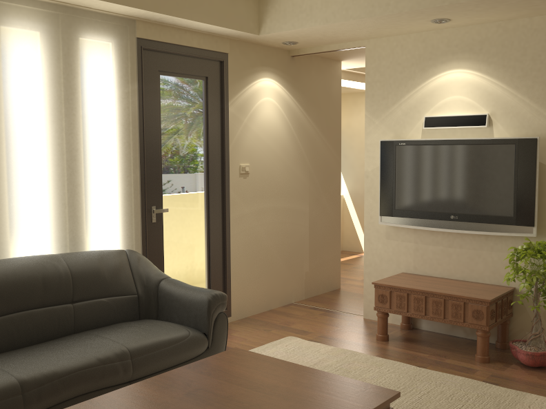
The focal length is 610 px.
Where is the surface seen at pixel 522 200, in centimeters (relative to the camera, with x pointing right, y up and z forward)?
(192, 3, 464)

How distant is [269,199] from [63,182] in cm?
225

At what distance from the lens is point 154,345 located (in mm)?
3698

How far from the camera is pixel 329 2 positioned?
16.0 ft

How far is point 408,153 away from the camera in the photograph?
5.25 m

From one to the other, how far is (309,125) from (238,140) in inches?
43.5

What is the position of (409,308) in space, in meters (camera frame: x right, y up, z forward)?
(1.10, -0.84, 4.89)

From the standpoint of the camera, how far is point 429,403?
380cm

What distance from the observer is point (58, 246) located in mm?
4320

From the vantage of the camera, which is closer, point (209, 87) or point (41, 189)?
point (41, 189)

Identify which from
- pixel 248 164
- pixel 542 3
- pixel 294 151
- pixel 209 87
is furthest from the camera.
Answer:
pixel 294 151

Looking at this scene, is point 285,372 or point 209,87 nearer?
point 285,372

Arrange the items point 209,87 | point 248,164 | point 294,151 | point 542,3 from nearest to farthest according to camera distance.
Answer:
point 542,3 → point 209,87 → point 248,164 → point 294,151

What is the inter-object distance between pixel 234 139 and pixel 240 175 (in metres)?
0.35

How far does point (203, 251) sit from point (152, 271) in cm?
104

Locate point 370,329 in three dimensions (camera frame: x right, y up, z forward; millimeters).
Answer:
(870, -1116, 5423)

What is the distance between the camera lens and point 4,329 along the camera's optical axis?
3.59 m

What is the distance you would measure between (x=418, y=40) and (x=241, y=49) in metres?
1.60

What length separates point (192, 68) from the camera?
523cm

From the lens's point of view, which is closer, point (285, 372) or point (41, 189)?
point (285, 372)

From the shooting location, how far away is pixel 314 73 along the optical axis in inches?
256

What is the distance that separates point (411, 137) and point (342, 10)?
1.27 metres

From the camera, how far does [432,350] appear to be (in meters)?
4.82
